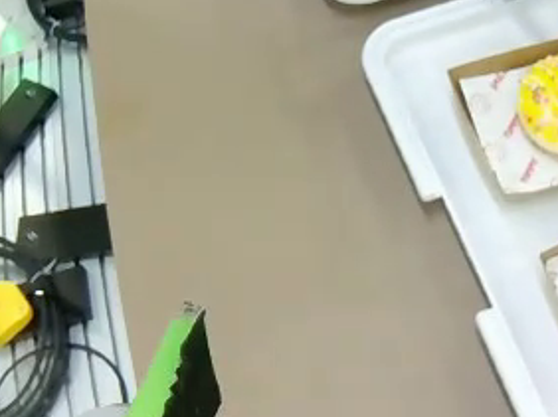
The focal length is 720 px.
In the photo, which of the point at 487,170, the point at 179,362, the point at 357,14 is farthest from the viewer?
the point at 357,14

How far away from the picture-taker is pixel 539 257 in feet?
1.666

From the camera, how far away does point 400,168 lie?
575 mm

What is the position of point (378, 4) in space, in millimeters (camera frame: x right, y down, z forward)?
(94, -194, 660)

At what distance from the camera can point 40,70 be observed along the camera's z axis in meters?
0.918

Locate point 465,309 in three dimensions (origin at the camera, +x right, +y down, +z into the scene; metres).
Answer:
(0.135, 0.076, 0.510)

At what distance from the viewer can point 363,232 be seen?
556 mm

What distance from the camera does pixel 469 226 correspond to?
53.2cm

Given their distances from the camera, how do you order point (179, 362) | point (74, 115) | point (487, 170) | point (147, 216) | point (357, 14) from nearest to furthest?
point (179, 362), point (487, 170), point (147, 216), point (357, 14), point (74, 115)

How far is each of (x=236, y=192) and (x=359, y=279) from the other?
0.131 metres

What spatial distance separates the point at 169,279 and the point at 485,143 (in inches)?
10.95

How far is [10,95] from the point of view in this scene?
0.888 meters

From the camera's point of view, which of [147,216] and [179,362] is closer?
[179,362]

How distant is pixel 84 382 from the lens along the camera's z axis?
703mm

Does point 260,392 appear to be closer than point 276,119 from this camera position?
Yes

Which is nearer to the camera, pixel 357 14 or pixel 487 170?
pixel 487 170

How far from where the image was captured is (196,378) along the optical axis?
13.6 centimetres

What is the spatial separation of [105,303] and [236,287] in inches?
9.21

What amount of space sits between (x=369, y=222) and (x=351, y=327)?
0.087 metres

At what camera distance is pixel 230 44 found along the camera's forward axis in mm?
678

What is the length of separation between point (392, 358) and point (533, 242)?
137mm

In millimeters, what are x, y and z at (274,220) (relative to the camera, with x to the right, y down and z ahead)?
(-4, 10, 579)

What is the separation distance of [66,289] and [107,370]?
0.099 meters
